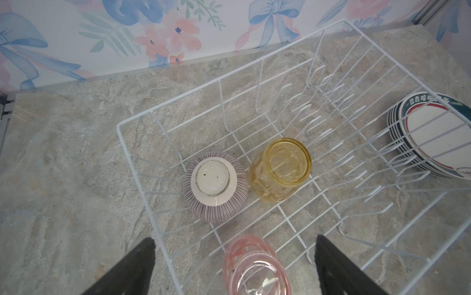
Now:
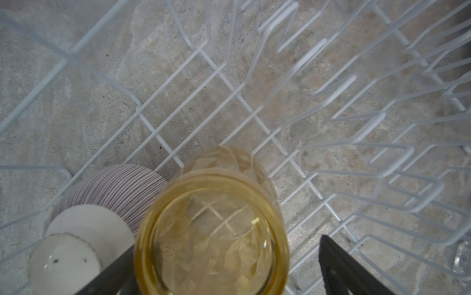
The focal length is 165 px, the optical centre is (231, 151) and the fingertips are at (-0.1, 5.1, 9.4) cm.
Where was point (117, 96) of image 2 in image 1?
[216, 125]
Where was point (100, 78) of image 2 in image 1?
[210, 116]
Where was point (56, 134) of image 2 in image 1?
[179, 136]
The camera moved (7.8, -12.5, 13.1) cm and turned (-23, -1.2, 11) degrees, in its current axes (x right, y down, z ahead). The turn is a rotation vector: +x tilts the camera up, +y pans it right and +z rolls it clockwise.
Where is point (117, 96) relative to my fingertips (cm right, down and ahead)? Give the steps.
Match in image 1: (216, 125)
Lens distortion: small
With the camera's turn undone = (216, 125) rotated by (23, 1.2, -11) degrees = (205, 53)
Shift in x = 205 - 117 = 88 px
Pixels from centre = 205 - 231 = -26 px
Depth = (focal length · move right - pixels from centre · move ahead) / shift = (165 · 7.8 - (-26) · 13.1) / 88 = (1287 - (-340.6)) / 88 = 1627.6 / 88 = 18.5 cm
Right of the camera ≈ -12.9 cm
Down from the camera ≈ -5.8 cm
Offset = (right, down, depth) - fingertips = (-12.9, -5.8, 18.5) - (-0.1, 5.1, 9.4) = (-12.8, -10.9, 9.1) cm
Would the fingertips close on that exact spot? no
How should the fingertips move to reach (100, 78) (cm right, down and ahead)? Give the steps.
Match in image 1: (210, 116)
Lens distortion: small
With the camera's turn undone = (210, 116) rotated by (23, 1.2, -11) degrees = (195, 42)
Shift in x = 195 - 100 = 95 px
Pixels from centre = 195 - 231 = -36 px
Depth = (focal length · move right - pixels from centre · move ahead) / shift = (165 · 7.8 - (-36) · 13.1) / 95 = (1287 - (-471.6)) / 95 = 1758.6 / 95 = 18.5 cm
Right of the camera ≈ -14.7 cm
Down from the camera ≈ -7.7 cm
Offset = (right, down, depth) - fingertips = (-14.7, -7.7, 18.5) - (-0.1, 5.1, 9.4) = (-14.6, -12.8, 9.1) cm
Would the fingertips close on that exact spot? no
